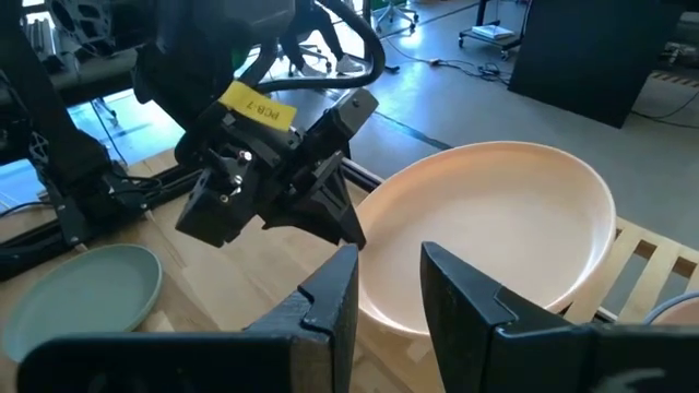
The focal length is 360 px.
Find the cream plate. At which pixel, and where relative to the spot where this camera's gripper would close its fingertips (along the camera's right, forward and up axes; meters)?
(493, 236), offset (0.087, 0.142, -0.009)

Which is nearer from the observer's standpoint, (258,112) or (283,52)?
(258,112)

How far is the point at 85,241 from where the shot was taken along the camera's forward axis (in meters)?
0.568

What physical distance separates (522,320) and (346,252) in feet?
0.151

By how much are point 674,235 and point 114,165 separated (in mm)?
2203

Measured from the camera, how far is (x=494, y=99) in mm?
2738

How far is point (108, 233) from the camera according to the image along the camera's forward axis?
23.36 inches

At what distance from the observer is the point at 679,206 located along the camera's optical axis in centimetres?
178.9

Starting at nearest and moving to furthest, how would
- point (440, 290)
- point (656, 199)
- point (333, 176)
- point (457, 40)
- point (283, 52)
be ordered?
1. point (440, 290)
2. point (333, 176)
3. point (656, 199)
4. point (283, 52)
5. point (457, 40)

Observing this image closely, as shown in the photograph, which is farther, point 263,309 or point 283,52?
point 283,52

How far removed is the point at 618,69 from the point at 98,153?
2767 millimetres

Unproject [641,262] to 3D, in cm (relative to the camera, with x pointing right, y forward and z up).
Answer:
(24.7, 30.3, -5.6)

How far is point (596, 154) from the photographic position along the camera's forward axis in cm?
215.7

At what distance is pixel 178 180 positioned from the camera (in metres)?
0.676

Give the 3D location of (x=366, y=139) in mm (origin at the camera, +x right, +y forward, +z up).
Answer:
(70, 2425, 398)

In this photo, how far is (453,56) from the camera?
3.391 m

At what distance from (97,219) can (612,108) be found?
2.835 metres

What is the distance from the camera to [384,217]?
31.1cm
